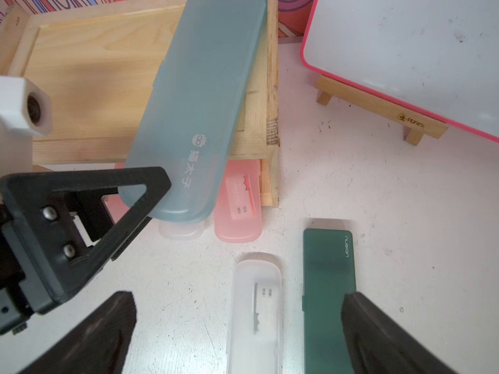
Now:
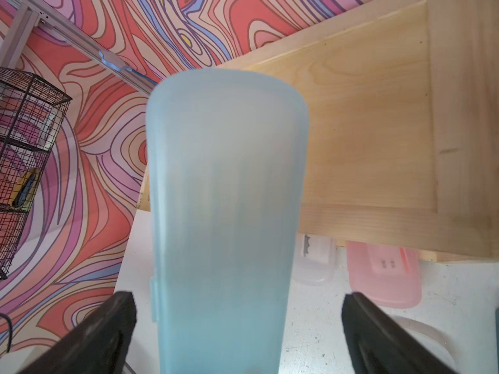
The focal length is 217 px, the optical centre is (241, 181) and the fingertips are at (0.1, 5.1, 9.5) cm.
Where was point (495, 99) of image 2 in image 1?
[270, 55]
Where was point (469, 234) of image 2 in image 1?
[258, 141]
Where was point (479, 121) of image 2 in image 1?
[264, 70]
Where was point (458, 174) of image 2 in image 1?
[255, 105]
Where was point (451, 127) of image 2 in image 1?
[254, 77]
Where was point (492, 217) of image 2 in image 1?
[264, 124]
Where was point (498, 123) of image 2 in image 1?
[270, 70]
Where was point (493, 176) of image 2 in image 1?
[268, 103]
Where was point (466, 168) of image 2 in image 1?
[258, 101]
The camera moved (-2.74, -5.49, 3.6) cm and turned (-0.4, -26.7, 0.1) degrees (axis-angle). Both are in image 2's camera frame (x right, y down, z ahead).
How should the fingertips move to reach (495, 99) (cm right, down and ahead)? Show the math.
Same point in image 1: (270, 55)
Lens distortion: small
With the camera's turn undone = (270, 55) rotated by (0.4, 26.7, -0.1) degrees = (389, 27)
Disparity in x = 389 - 495 = -106 px
Pixels from centre = 389 - 241 = 148 px
Depth = (focal length · move right - pixels from centre · move ahead) / disparity = (217 · (-2.74) - 148 · 3.6) / (-106) = (-594.58 - 532.8) / (-106) = -1127.38 / (-106) = 10.6 cm
Right of the camera ≈ 12.5 cm
Down from the camera ≈ -3.8 cm
Offset = (right, down, depth) - fingertips = (12.5, -3.8, 10.6) - (0.1, 5.1, 9.5) = (12.4, -8.9, 1.1) cm
Between the fingers? no
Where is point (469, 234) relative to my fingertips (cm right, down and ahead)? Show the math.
Same point in image 1: (258, 141)
Lens distortion: small
With the camera's turn undone = (258, 141) rotated by (0.4, 26.7, -0.1) degrees = (372, 133)
Disparity in y = 133 - 234 = -101 px
Pixels from centre = 133 - 181 = -48 px
Depth = (focal length · move down - pixels from centre · move ahead) / disparity = (217 · (-5.49) - (-48) · 3.6) / (-101) = (-1191.33 - (-172.8)) / (-101) = -1018.53 / (-101) = 10.1 cm
Right of the camera ≈ 10.6 cm
Down from the camera ≈ 2.3 cm
Offset = (right, down, depth) - fingertips = (10.6, 2.3, 10.1) - (0.1, 5.1, 9.5) = (10.5, -2.8, 0.6) cm
Between the fingers? no
